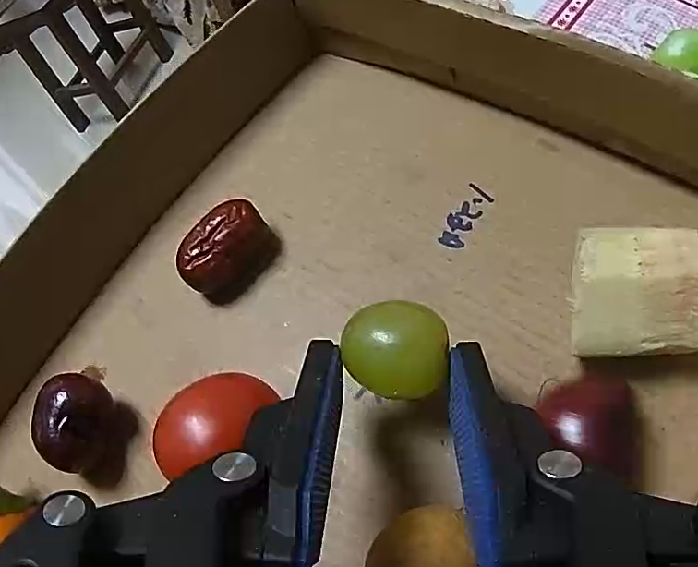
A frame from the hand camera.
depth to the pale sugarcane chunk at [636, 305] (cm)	11
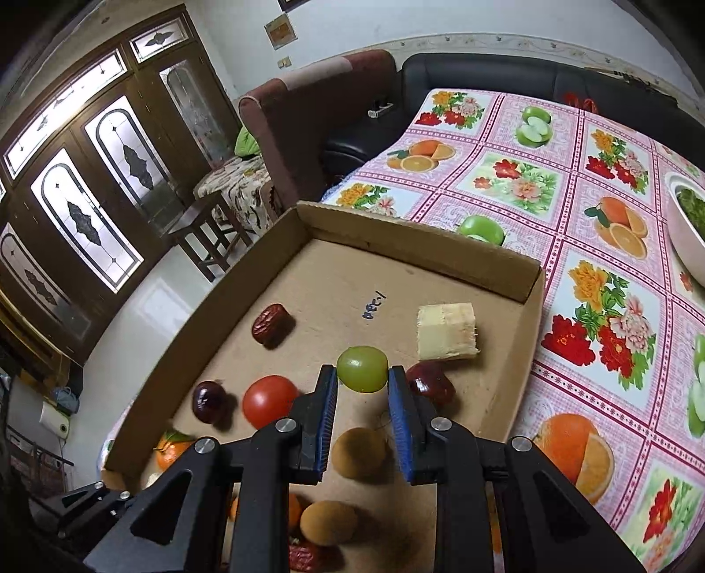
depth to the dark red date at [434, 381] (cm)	12
